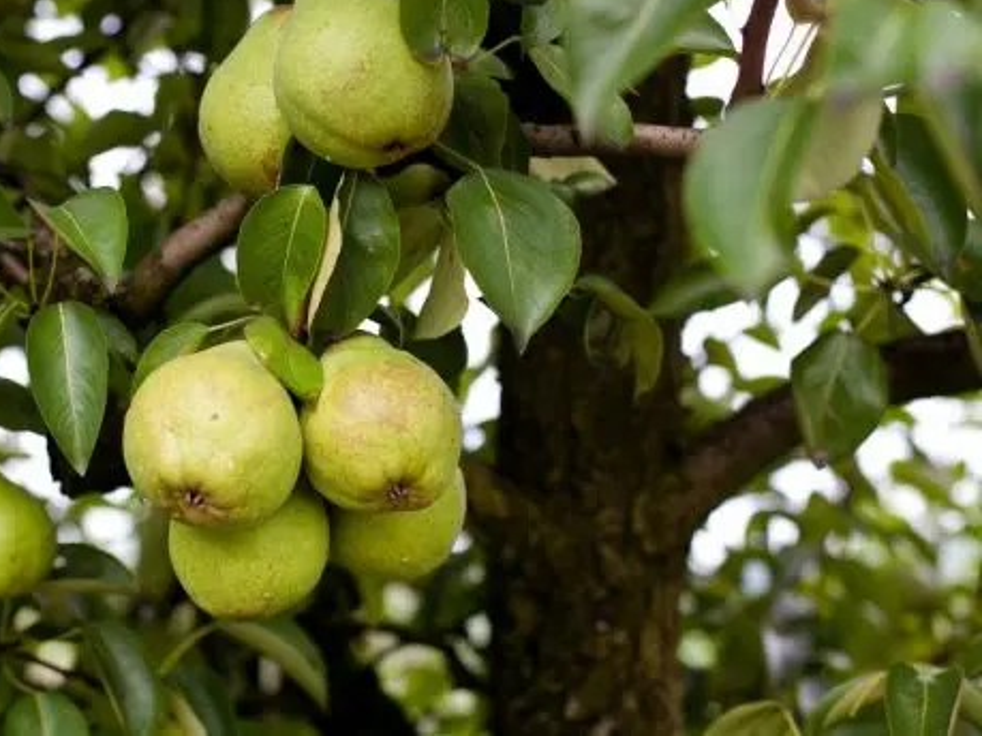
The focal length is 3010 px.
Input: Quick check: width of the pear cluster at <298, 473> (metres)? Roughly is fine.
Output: 0.13 metres
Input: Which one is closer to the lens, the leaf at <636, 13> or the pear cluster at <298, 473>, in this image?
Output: the leaf
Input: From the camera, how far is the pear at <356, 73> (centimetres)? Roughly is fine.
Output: 121 centimetres
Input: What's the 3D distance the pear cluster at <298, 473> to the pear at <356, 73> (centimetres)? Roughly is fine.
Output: 17 centimetres
